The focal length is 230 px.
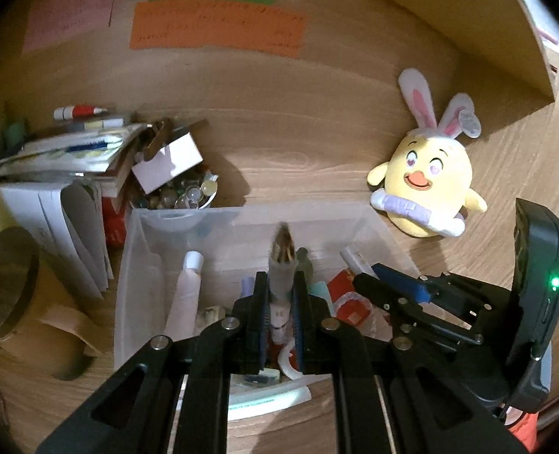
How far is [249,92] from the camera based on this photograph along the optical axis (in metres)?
0.252

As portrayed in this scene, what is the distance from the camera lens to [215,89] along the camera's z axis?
0.774 feet

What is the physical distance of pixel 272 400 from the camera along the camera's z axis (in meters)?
0.147

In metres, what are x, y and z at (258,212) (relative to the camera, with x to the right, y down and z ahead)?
(-0.020, -0.014, 0.219)

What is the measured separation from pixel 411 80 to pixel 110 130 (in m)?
0.403

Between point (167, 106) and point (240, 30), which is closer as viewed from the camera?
point (240, 30)

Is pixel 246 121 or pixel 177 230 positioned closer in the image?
pixel 177 230

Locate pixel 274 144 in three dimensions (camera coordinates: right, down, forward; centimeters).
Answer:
(-0.8, -11.7, 31.5)

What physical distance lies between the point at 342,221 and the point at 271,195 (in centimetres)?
14.1

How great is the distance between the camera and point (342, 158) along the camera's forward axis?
0.368 metres

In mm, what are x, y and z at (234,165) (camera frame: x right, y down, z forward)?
(-64, -88, 318)

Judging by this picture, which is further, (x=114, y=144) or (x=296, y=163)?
(x=296, y=163)

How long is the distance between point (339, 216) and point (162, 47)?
287 mm

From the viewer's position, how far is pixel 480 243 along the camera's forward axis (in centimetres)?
29.9

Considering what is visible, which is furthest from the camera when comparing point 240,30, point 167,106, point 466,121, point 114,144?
point 466,121

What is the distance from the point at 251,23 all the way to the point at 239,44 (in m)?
0.031

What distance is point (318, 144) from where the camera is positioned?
0.335 meters

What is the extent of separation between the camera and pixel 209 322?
6.36 inches

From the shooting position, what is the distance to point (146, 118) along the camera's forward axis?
0.750ft

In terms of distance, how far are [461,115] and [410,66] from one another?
0.121 metres

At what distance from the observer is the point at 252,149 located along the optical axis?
12.18 inches

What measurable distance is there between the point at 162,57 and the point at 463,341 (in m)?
0.365

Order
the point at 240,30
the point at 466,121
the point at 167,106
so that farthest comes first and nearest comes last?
1. the point at 466,121
2. the point at 167,106
3. the point at 240,30
